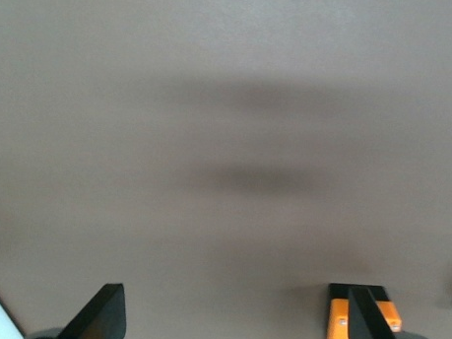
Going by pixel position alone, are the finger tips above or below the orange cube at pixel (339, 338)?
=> In the image, the finger tips are above the orange cube at pixel (339, 338).
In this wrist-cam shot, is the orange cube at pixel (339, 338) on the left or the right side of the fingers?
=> For alignment with the orange cube at pixel (339, 338), the direction of travel is right.
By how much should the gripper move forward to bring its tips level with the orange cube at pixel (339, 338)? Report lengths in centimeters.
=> The approach-axis offset between the TCP and the orange cube at pixel (339, 338) is 24.9 centimeters.
